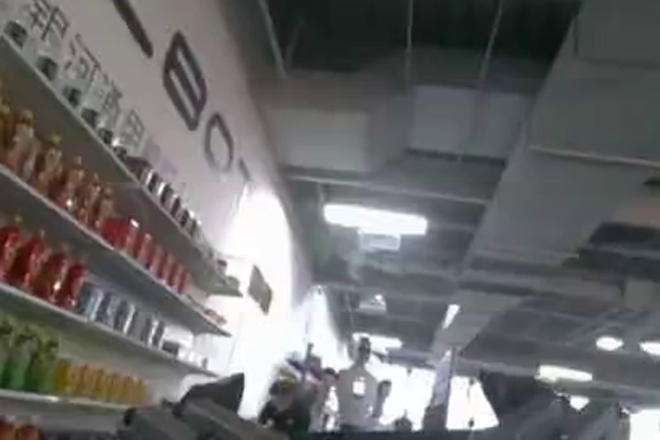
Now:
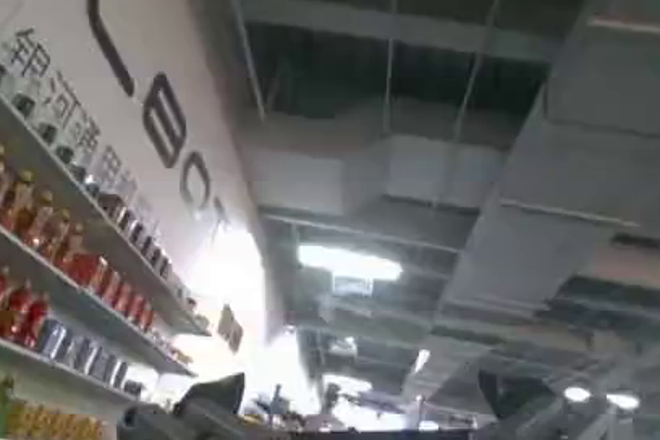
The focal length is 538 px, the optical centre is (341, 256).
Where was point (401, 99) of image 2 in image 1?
[424, 47]
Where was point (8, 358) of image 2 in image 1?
[52, 319]
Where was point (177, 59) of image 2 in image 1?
[193, 16]
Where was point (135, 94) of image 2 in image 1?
[154, 55]
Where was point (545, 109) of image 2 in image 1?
[576, 47]
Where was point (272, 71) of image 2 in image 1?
[290, 26]
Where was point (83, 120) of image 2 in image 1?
[105, 83]
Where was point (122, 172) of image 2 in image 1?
[145, 135]
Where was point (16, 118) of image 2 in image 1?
[42, 82]
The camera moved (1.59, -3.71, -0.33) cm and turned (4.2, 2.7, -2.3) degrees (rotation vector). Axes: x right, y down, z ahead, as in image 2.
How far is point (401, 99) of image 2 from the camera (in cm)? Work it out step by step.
Match in image 1: (424, 47)
Lens distortion: small
Corrected for the turn = (424, 47) rotated by (-4.2, -2.7, 2.3) degrees = (404, 95)
Shift in y = 95 - 99 = -4 px, too small to triangulate
Estimated depth: about 469.0 cm
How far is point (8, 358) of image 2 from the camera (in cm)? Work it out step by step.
Match in image 1: (52, 319)
Lens distortion: small
Corrected for the turn = (52, 319) rotated by (-4.2, -2.7, 2.3) degrees = (12, 349)
Shift in y = 349 - 358 = -9 px, too small to triangulate
Estimated depth: about 215.2 cm
